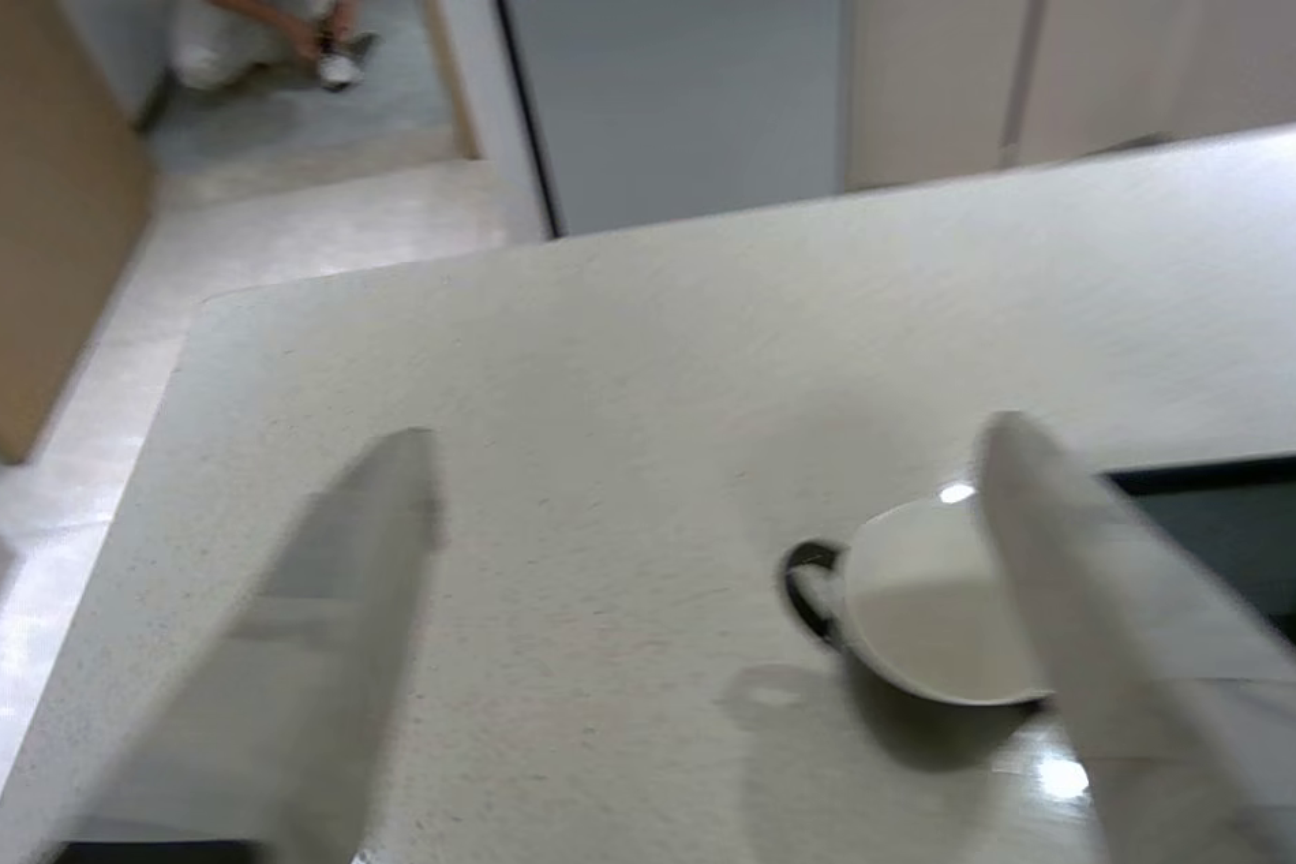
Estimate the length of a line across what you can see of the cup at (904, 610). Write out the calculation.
Real size ≈ 7.7 cm
Endpoints: (868, 522), (942, 702)
Size in the image = √((942 - 868)² + (702 - 522)²) = 195 px
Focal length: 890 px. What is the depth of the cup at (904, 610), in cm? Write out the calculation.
Distance = focal length · real size / size in the image = 890 · 7.7 / 195 = 35.1 cm
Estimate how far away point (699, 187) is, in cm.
177.4
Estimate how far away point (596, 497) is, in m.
0.513
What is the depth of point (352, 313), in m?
0.663
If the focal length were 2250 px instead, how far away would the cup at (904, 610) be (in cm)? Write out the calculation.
Distance = focal length · real size / size in the image = 2250 · 7.7 / 195 = 88.8 cm
